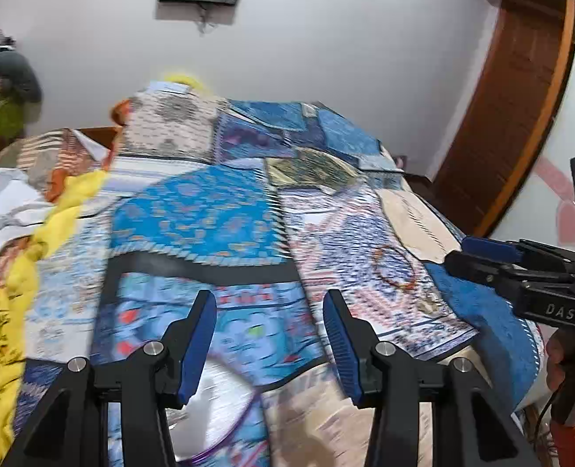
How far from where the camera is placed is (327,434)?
15.1 centimetres

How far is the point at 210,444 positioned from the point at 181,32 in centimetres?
154.1

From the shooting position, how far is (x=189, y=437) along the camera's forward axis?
0.13 meters

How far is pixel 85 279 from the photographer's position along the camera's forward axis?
23.6cm

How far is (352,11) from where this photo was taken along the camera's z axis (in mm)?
1140

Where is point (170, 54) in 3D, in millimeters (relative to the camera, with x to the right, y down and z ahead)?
(-597, -934, 1085)

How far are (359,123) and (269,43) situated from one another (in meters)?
0.83

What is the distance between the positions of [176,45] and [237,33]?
32.6 cm

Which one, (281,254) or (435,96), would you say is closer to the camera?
(281,254)

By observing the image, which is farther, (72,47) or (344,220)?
(72,47)

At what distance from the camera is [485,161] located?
1560 mm

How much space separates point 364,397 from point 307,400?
133mm

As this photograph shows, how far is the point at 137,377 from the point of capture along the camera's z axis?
59 mm

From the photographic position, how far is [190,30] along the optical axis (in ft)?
3.38

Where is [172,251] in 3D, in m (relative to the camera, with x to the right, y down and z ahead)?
(-0.125, 0.020, 0.277)

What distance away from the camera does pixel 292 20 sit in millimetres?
1127

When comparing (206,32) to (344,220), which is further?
(206,32)

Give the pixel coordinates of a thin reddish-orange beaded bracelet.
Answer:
(396, 265)
